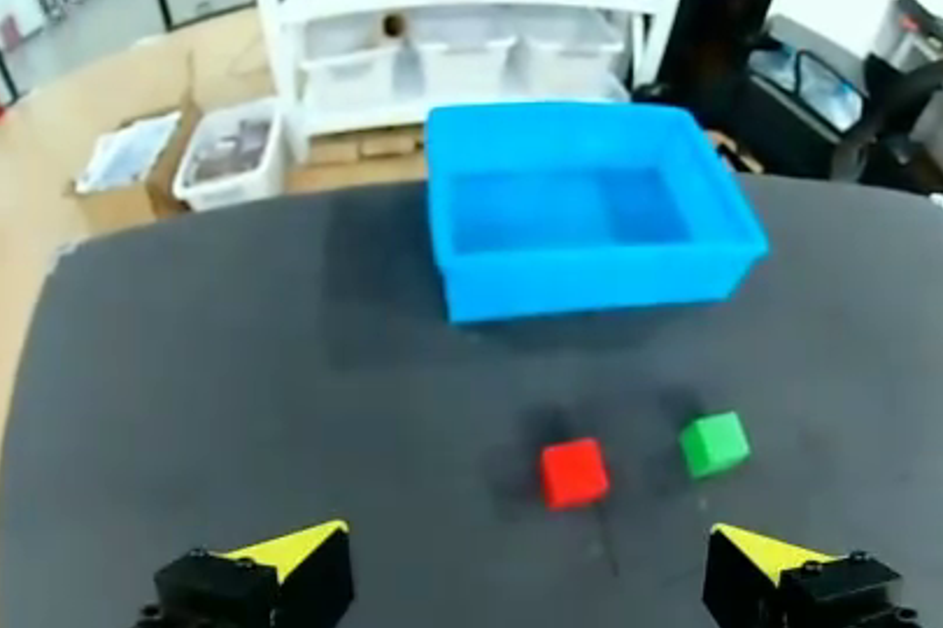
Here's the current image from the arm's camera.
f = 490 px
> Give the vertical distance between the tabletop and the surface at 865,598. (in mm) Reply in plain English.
It's 232 mm up.
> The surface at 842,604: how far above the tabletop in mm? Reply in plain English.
Its height is 232 mm.
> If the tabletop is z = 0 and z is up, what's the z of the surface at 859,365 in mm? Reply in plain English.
It's 0 mm up.
